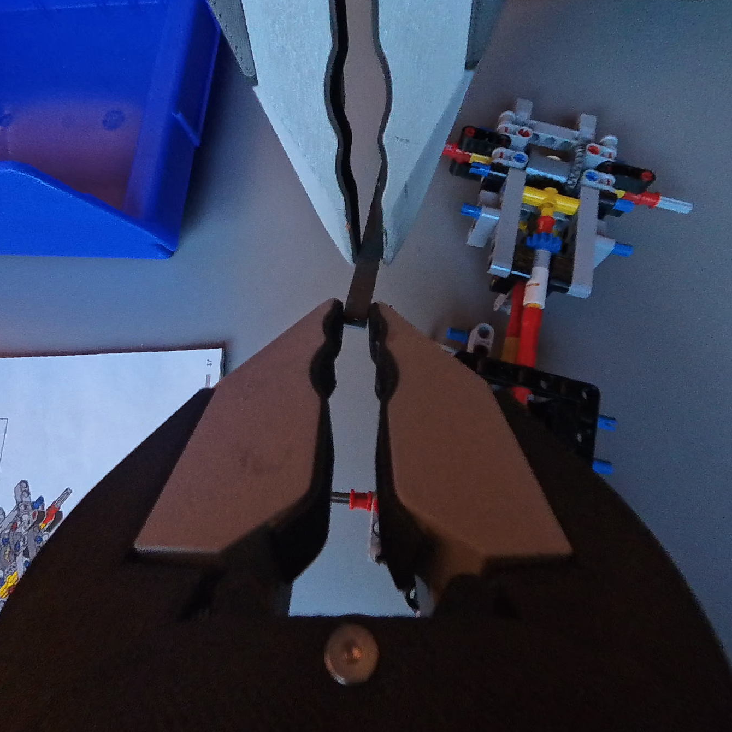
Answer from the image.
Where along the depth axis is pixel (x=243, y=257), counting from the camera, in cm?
24.1cm
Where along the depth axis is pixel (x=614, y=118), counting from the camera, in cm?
23.6cm
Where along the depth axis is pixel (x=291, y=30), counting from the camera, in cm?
11.5cm
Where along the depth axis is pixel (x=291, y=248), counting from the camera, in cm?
23.9cm
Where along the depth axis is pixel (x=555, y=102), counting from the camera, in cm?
24.1cm
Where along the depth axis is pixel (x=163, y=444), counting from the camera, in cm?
8.1cm
